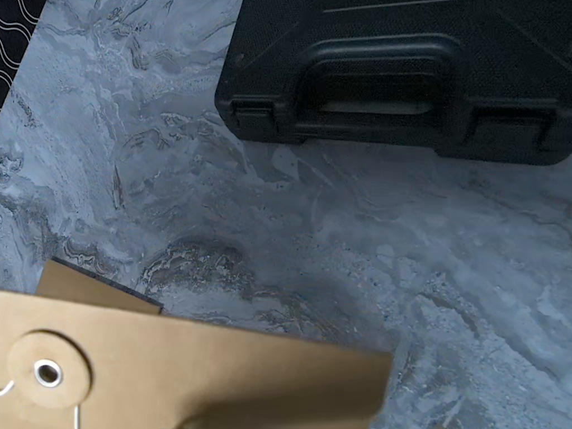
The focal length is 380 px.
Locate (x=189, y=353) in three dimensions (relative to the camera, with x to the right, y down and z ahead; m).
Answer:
(-0.024, 0.032, 0.089)

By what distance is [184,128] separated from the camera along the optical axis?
39.6cm

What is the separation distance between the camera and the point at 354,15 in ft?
0.997

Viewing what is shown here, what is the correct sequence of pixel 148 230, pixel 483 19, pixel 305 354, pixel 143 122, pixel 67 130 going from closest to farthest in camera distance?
pixel 305 354
pixel 483 19
pixel 148 230
pixel 143 122
pixel 67 130

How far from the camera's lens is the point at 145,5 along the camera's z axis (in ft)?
1.531

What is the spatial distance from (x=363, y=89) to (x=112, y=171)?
26.9 centimetres

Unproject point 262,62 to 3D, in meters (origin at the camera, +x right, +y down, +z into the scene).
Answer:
(-0.022, -0.112, 0.313)

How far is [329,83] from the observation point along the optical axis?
32.1 cm

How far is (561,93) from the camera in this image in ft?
0.840

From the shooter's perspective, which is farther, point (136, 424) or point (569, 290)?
point (569, 290)

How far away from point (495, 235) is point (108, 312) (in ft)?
0.918

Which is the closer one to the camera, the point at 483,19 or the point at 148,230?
the point at 483,19

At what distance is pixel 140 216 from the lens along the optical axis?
37.8 cm

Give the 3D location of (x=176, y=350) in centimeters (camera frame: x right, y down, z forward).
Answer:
(-2.7, 3.2, 8.8)

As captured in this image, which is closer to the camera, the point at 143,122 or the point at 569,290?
the point at 569,290

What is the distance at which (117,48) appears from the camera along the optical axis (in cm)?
45.9

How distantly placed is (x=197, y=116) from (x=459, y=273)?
0.874 ft

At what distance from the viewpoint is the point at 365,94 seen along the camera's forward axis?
32.2 cm

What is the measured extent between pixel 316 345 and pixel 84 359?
2.35 inches

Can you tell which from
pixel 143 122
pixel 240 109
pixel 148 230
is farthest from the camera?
pixel 143 122

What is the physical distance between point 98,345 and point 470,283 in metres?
0.267

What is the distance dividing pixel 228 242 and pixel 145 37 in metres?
0.280

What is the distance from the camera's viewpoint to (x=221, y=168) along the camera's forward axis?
1.216 feet
